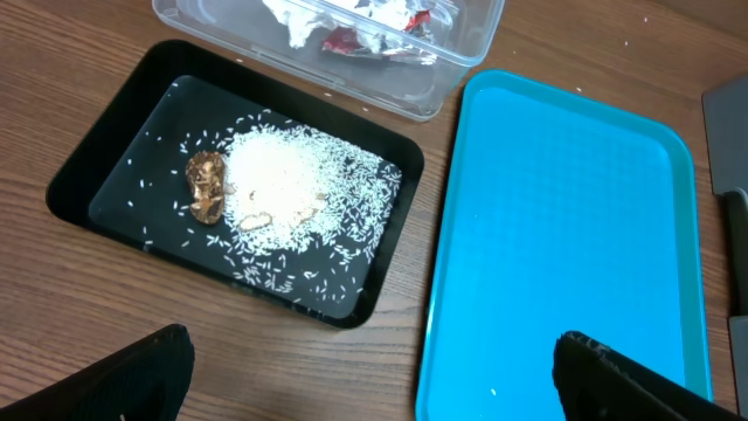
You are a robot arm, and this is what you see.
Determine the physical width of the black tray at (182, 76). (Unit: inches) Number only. 7.3
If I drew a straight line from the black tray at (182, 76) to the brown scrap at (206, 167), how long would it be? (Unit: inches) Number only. 4.5
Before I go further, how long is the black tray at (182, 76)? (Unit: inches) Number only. 10.6
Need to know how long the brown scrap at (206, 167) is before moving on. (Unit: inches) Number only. 2.4
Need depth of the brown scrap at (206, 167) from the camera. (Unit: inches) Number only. 12.8
